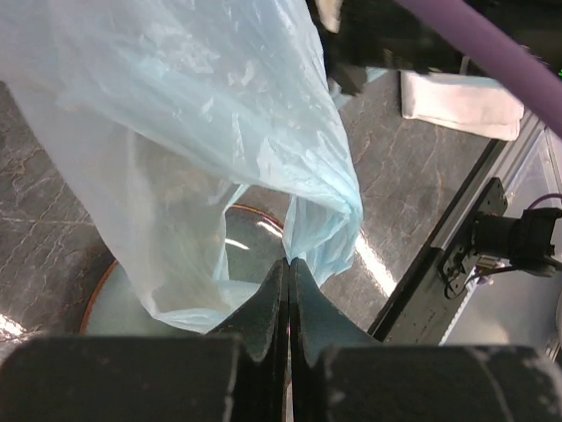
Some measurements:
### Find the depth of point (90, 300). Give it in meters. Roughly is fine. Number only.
0.28

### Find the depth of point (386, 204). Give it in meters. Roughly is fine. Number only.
0.48

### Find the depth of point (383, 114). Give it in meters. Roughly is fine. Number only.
0.46

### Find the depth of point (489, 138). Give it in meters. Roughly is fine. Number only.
0.61

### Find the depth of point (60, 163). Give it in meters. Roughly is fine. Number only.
0.27

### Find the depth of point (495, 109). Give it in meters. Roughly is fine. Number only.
0.56

